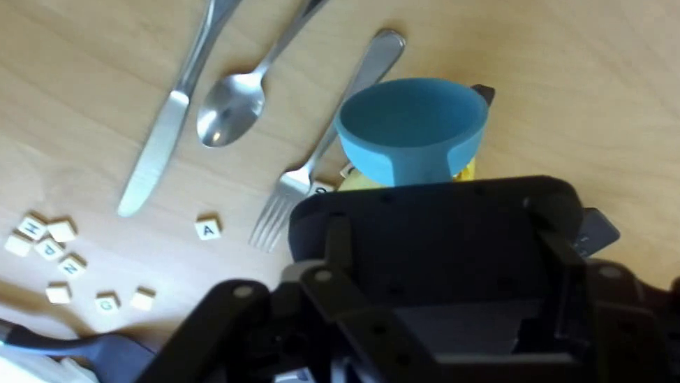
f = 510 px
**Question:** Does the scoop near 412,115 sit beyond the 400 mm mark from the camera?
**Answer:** no

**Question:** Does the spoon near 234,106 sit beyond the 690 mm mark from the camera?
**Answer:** no

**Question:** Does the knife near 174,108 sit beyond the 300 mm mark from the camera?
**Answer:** yes

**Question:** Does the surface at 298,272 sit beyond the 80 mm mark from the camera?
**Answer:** yes

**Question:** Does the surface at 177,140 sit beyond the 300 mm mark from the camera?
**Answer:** yes

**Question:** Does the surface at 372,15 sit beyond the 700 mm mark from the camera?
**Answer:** no

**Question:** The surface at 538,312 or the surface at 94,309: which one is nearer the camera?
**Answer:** The surface at 538,312 is the nearer one.

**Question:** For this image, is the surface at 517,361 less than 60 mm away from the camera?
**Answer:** no

